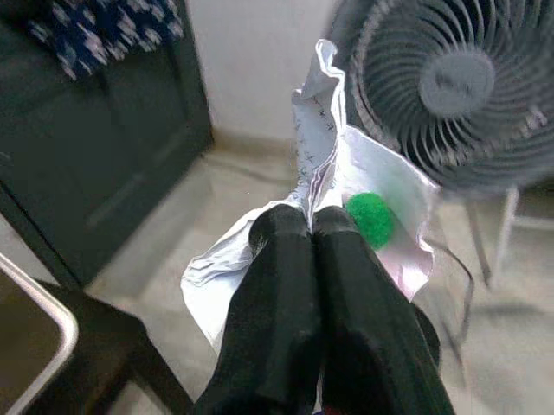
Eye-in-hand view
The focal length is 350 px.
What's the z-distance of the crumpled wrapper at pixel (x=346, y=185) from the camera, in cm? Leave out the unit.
12.7
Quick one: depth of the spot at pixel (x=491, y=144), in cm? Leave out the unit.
34.6
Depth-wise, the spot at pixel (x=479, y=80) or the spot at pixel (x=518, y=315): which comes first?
spot at pixel (x=479, y=80)
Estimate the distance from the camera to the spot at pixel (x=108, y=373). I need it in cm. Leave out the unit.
41.3
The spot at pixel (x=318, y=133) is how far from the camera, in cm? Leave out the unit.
12.3
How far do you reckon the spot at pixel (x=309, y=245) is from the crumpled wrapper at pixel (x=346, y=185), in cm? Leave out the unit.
5.5
